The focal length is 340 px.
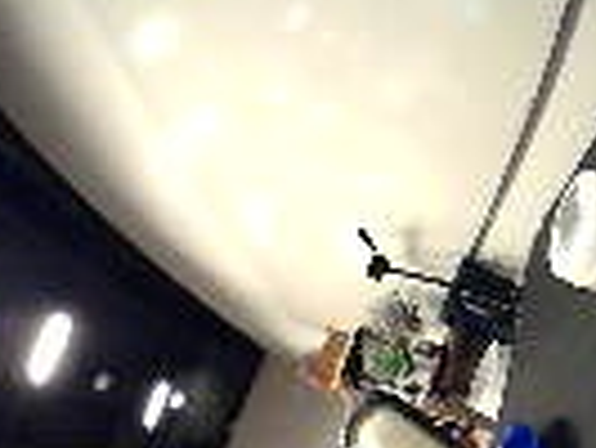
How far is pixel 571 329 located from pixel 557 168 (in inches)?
17.64

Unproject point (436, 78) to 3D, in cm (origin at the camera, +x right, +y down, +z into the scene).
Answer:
(29.7, -33.5, 70.6)

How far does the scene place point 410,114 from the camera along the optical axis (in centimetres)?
82.6

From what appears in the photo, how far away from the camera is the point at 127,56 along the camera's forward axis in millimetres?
1146

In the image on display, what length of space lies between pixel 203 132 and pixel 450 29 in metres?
1.004

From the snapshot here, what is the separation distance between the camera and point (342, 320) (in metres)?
2.667

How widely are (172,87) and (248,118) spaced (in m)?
0.317

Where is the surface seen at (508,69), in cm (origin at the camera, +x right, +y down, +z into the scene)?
(41.2, -33.2, 59.5)

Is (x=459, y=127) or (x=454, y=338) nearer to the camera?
(x=459, y=127)

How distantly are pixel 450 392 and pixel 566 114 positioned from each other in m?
1.230

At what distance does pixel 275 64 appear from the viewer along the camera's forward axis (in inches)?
35.67

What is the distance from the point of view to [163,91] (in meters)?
1.235

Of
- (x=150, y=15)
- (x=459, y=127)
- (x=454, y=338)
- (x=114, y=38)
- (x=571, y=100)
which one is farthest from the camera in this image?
(x=454, y=338)

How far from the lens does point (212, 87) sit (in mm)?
1096

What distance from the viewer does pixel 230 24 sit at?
0.853 meters

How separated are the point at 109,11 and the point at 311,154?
2.770 ft

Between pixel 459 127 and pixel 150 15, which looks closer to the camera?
pixel 459 127

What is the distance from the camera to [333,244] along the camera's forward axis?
1.611 metres

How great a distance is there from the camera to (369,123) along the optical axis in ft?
3.012

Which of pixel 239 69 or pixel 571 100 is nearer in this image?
pixel 571 100

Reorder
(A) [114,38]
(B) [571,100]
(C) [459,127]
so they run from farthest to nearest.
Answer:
(A) [114,38] > (C) [459,127] > (B) [571,100]

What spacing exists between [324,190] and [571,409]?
106.5 cm

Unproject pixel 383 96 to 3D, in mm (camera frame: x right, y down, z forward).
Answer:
(203, -324, 824)
